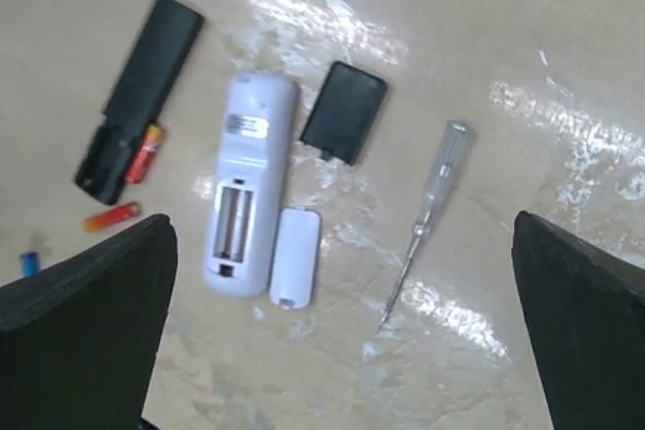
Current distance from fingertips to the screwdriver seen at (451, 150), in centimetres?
20.2 centimetres

